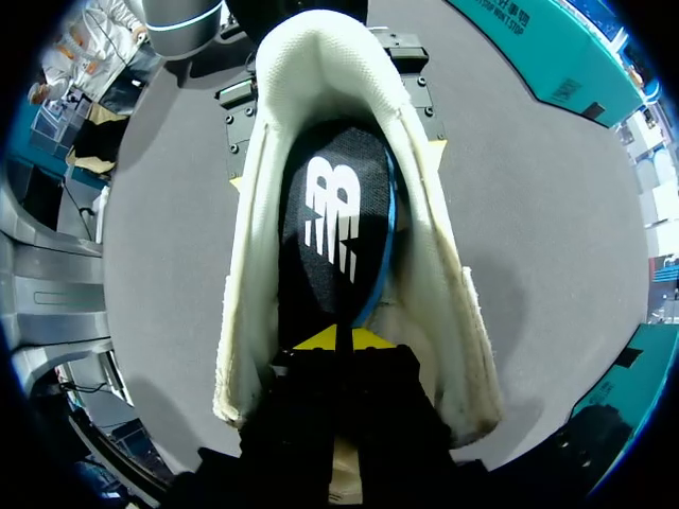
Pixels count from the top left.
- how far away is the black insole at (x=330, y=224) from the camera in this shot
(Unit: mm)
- The black insole at (x=330, y=224) sits about 100 mm away.
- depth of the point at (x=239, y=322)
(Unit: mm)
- 62 mm from the camera.
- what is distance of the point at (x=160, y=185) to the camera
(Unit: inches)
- Somewhere near 7.1 in.
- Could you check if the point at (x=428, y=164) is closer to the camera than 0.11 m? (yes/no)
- Yes
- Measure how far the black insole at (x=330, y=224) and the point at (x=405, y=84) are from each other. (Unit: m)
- Roughly 0.093 m in a straight line.
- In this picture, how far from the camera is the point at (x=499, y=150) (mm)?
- Depth: 155 mm.
